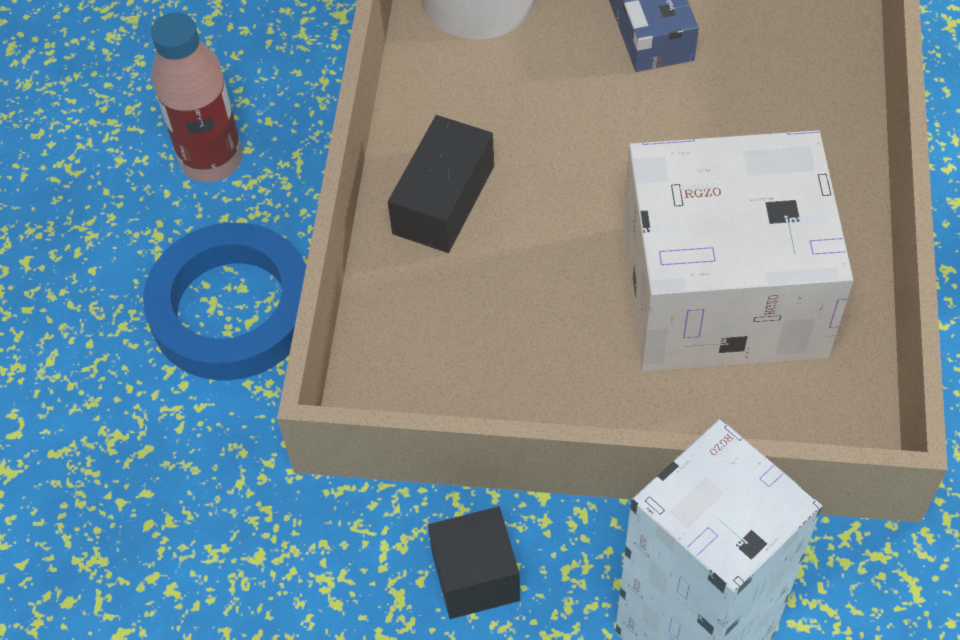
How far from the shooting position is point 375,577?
965 mm

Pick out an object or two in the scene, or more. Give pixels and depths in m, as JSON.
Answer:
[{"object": "block", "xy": [474, 562], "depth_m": 0.920}]

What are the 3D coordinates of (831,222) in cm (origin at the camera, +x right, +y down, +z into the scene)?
(22.1, -6.1, 97.3)

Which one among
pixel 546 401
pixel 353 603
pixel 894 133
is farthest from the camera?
pixel 894 133

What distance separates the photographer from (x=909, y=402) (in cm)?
98.0

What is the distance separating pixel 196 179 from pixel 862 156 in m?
0.484

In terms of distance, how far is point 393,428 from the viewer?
93.6cm

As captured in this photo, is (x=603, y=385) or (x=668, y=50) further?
(x=668, y=50)

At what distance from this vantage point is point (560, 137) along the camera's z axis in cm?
113.8

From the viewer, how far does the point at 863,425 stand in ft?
3.302

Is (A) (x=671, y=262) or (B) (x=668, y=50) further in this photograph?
(B) (x=668, y=50)

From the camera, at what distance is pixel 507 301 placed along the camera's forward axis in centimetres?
106.5

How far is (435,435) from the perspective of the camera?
939mm

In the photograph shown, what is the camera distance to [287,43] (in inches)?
47.16

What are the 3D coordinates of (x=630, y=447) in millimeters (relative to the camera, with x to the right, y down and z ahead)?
(90, 76, 926)

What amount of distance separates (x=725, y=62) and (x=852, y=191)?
146mm

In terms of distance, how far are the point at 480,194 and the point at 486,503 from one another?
24.2 cm

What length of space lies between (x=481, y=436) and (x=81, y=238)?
35.9cm
